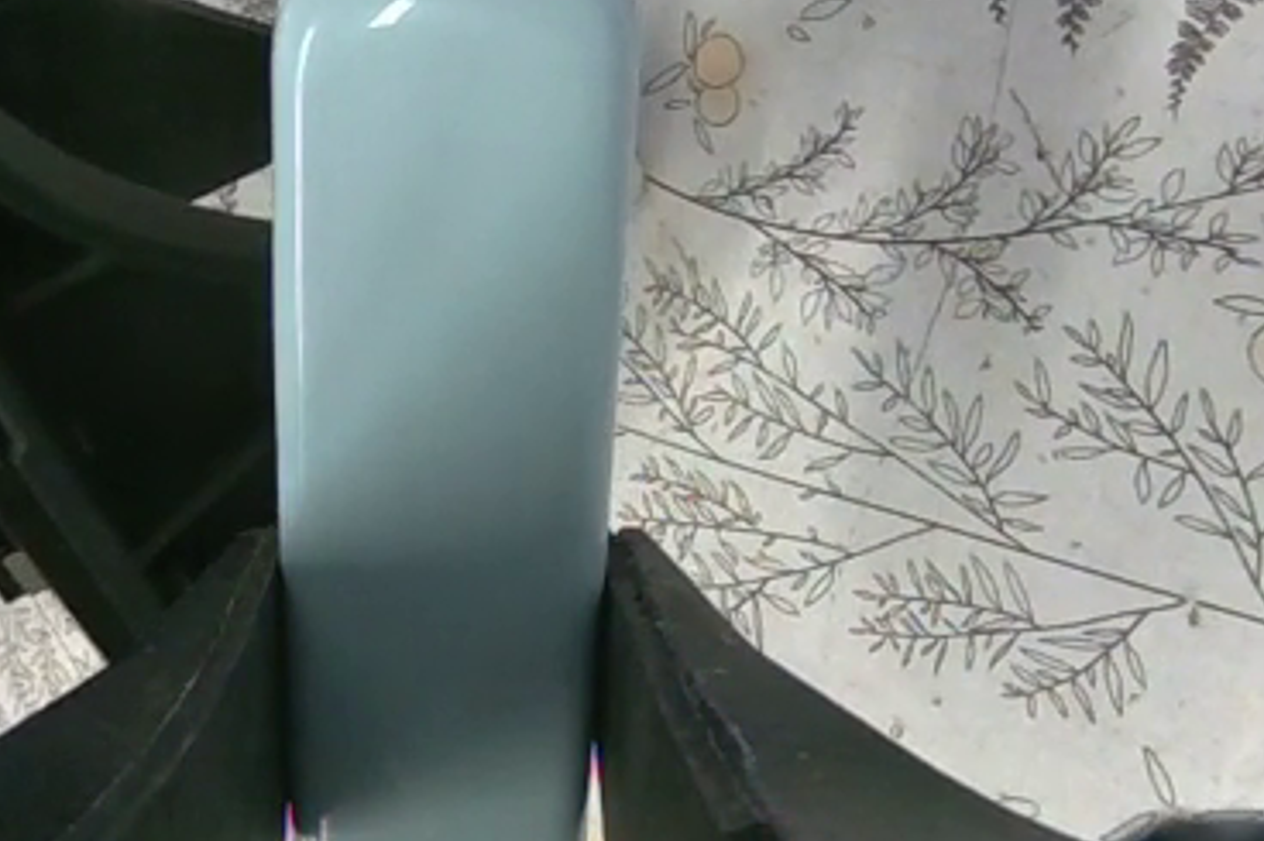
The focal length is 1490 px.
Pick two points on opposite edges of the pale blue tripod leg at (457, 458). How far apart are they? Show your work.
Real size ≈ 2.7 cm
Edge pixels: (279, 458), (609, 458)
Size in pixels = 609 - 279 = 330 px
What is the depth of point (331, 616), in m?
0.13
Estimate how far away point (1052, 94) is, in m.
0.23
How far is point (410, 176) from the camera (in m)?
0.11
